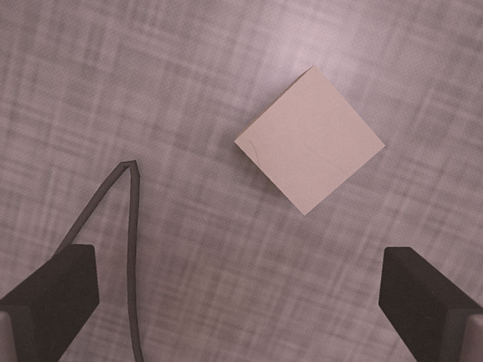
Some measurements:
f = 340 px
1. does the tool need to go right to center on the block located at <308, 140>
Yes.
2. Relative to the gripper, how far over to the left or right is the surface at <46, 125>? [centimetres]
10.6 cm left to line up with the surface at <46, 125>.
3. The gripper needs to line up with the surface at <328, 37>; what side-to-side move does that take? [centimetres]
I'd say 4.5 cm right.
4. Looking at the image, is the surface at <333, 11> situated on the gripper's left or right?
Should be right.
5. Determine the axial distance between the fingertips and the block located at <308, 140>. [centimetres]
3.6 cm in the pointing direction.
6. Approach-axis distance from fingertips to the surface at <333, 11>, please. [centimetres]
8.1 cm or so.
